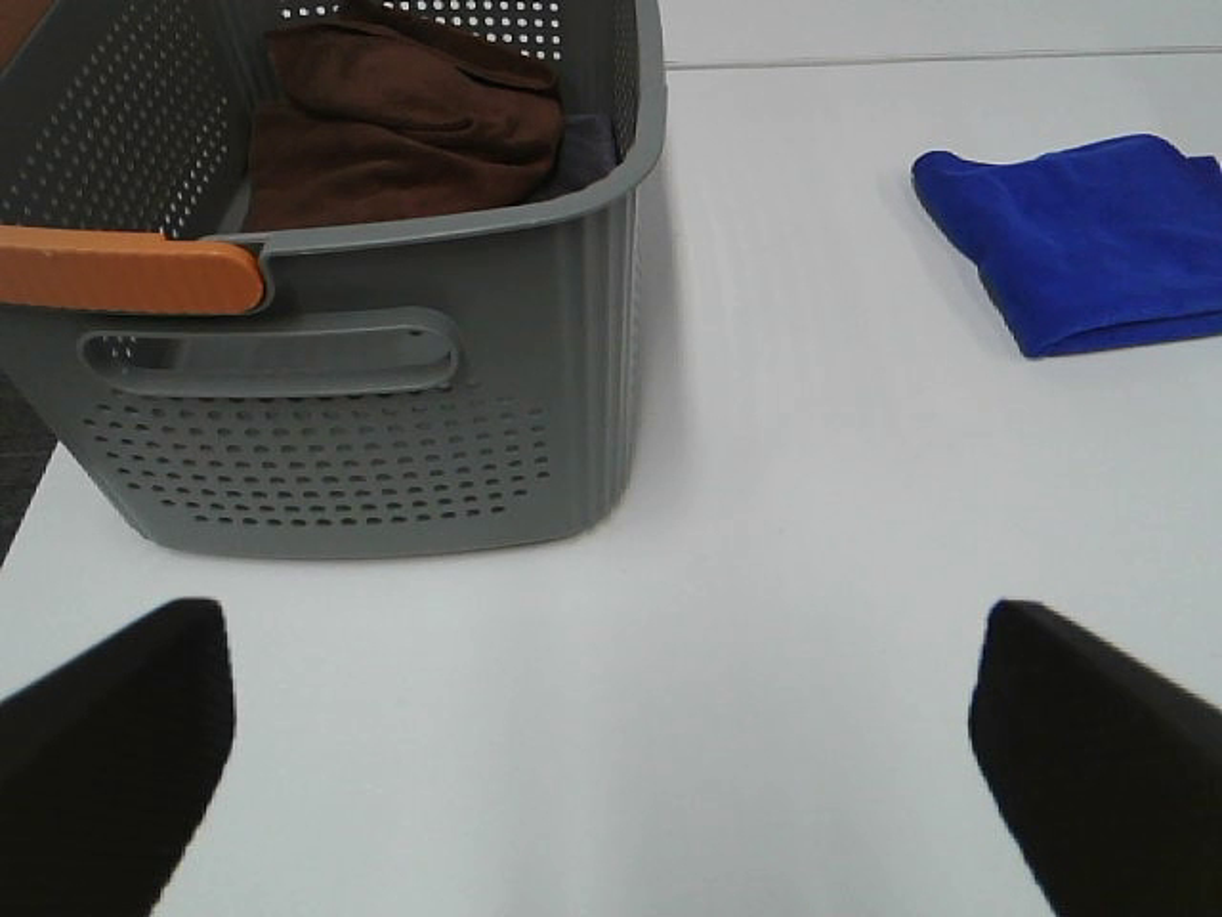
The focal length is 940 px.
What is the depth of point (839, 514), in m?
0.424
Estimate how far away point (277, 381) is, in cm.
31.9
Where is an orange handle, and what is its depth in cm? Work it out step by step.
Position in the image: (125, 268)
Edge pixels: (130, 311), (134, 231)
Span in pixels = √((134 − 130)² + (311 − 231)²) = 80 px
Actual span ≈ 2.3 cm
Distance from the camera = focal length × actual span ÷ span in pixels = 940 × 2.3 ÷ 80 = 27.0 cm
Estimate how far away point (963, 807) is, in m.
0.341
